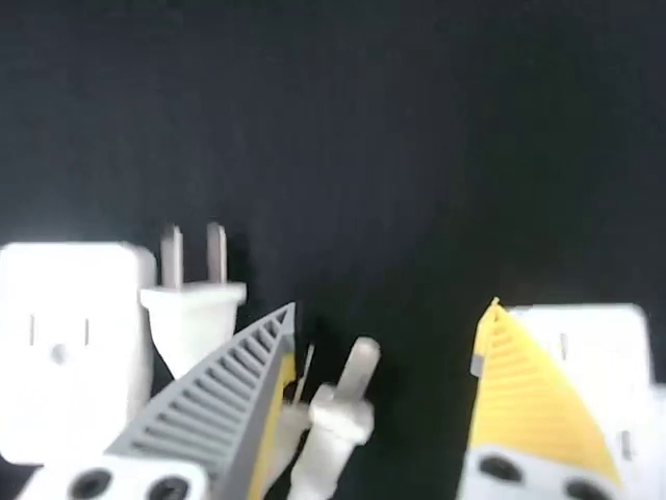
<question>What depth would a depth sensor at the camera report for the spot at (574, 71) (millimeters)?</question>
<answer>123 mm</answer>
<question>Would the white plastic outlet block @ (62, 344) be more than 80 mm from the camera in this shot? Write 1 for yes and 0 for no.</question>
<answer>1</answer>
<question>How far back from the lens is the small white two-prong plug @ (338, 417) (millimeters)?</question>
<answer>102 mm</answer>
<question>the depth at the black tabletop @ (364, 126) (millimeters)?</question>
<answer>120 mm</answer>
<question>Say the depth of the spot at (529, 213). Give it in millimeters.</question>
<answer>119 mm</answer>
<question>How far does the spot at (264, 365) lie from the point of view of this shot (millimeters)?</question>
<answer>104 mm</answer>
